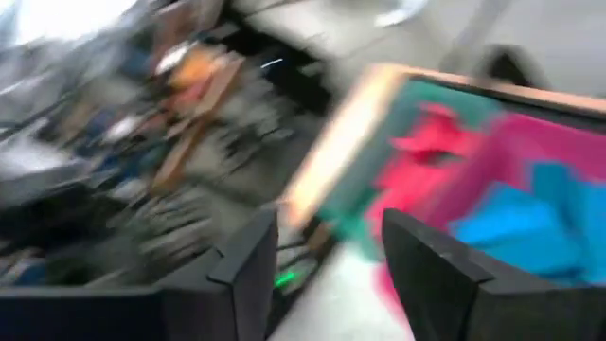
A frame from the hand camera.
The spot at x=490, y=186 has a depth from the camera of 273 millimetres.
The spot at x=480, y=210 appears at a camera distance of 264 millimetres.
Going straight from the spot at x=481, y=192 to the spot at x=334, y=205 covers 171 millimetres.
The spot at x=360, y=286 sits 357 millimetres from the camera.
The camera is separated from the spot at x=334, y=253 by 416 millimetres.
The camera's distance to the spot at x=481, y=192 comes out to 287 millimetres.
